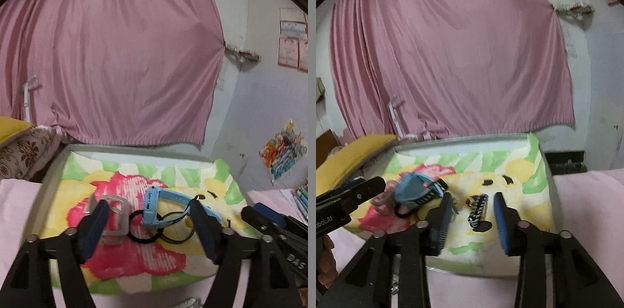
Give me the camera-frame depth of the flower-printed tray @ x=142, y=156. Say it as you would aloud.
three hundred eight millimetres
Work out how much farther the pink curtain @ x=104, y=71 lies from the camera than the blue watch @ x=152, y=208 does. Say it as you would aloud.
seven hundred thirty-two millimetres
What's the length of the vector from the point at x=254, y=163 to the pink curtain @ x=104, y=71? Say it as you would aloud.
one thousand two hundred eighty-three millimetres
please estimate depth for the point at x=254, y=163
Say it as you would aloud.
eight hundred ninety-nine millimetres
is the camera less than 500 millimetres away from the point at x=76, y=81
no
